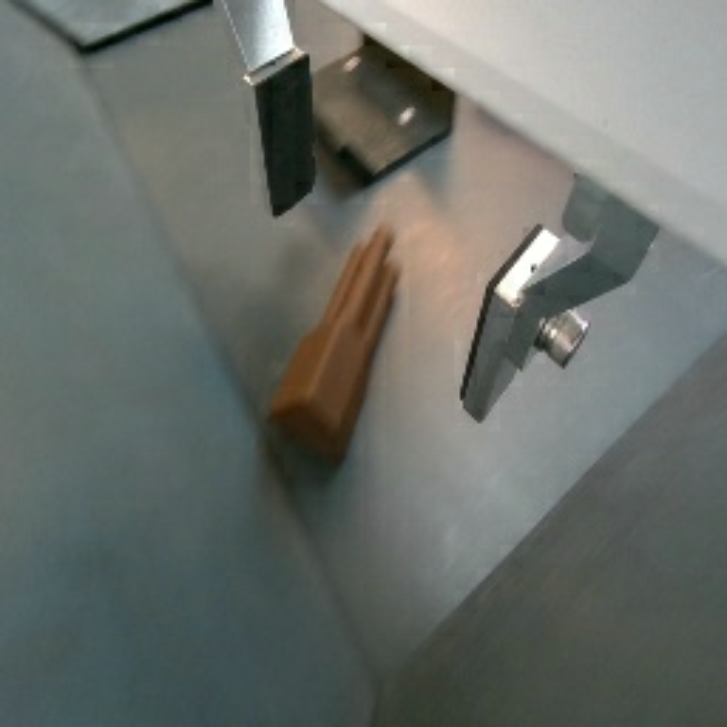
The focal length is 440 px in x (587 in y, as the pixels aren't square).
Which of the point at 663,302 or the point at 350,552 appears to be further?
the point at 663,302

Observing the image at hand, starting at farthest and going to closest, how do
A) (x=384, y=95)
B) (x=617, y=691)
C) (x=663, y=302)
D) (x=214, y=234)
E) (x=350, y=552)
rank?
1. (x=384, y=95)
2. (x=214, y=234)
3. (x=663, y=302)
4. (x=350, y=552)
5. (x=617, y=691)

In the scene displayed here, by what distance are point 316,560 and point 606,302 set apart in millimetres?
207

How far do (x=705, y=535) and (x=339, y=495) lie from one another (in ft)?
0.48

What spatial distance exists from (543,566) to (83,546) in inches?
6.70

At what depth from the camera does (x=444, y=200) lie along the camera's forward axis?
0.32m

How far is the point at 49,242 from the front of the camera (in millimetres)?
222

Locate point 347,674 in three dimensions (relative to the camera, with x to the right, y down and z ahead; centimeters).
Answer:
(-0.3, 9.1, 17.2)

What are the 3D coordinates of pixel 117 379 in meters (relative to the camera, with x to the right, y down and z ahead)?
(-0.104, 0.005, 0.194)

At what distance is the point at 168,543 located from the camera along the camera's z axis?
0.16m

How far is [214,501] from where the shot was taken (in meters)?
0.18

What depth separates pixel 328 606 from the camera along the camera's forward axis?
0.614 feet

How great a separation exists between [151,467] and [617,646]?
6.74 inches

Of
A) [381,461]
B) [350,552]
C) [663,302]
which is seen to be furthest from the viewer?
[663,302]

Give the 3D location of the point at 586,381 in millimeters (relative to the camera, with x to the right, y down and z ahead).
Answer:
(129, 8, 245)

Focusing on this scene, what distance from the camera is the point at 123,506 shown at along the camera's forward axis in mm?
157

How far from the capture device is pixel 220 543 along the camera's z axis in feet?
0.57

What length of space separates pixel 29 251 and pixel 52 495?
0.11 metres

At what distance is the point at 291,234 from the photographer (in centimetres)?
30.7

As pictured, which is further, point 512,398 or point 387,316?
point 387,316

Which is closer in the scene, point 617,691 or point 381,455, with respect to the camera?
point 617,691

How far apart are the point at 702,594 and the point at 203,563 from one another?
16.5 centimetres

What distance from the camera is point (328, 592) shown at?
0.19 meters
